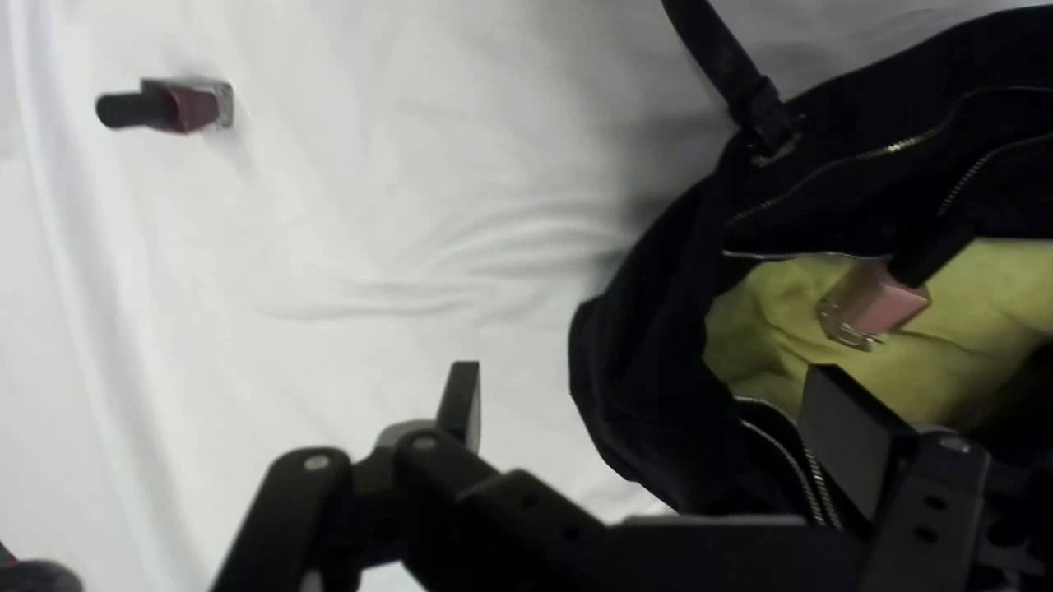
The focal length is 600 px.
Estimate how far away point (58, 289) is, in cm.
43.8
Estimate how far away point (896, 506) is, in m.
0.09
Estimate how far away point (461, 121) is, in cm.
34.9
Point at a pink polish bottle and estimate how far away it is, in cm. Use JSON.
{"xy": [883, 300], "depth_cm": 29.1}
